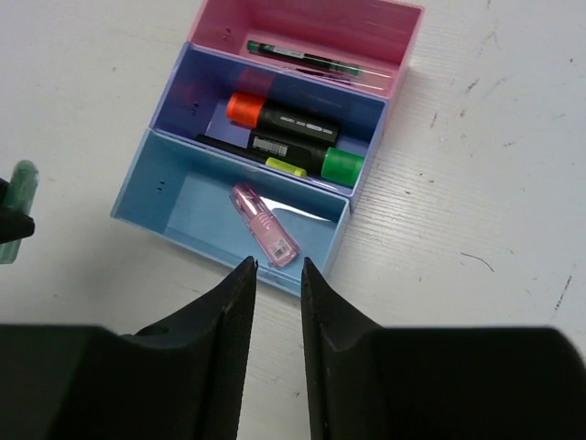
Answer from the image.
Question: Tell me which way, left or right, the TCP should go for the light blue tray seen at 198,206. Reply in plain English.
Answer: To center on the light blue tray seen at 198,206, the arm must translate left.

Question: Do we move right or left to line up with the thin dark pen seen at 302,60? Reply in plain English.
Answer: In the photo, the thin dark pen seen at 302,60 is found to the right of the gripper.

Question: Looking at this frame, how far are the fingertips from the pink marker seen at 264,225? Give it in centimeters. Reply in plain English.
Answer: The distance separating the pink marker seen at 264,225 from the fingertips is 16.4 cm.

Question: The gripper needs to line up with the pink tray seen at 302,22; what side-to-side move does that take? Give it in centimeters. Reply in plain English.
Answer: The sideways correction needed to align the end effector with the pink tray seen at 302,22 is 1.3 cm to the right.

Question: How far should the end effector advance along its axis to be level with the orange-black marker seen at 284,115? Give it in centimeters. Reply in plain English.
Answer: The orange-black marker seen at 284,115 lies ahead of the gripper tips, along the gripper axis, by 19.4 cm.

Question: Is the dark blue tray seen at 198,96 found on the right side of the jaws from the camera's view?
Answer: no

